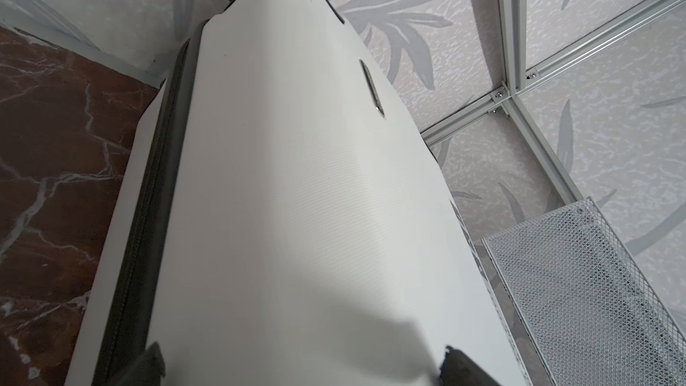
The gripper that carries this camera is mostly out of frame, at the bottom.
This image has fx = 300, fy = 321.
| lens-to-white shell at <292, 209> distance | 0.100 meters |
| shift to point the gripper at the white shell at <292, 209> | Left: 0.002 meters, up: 0.039 meters |
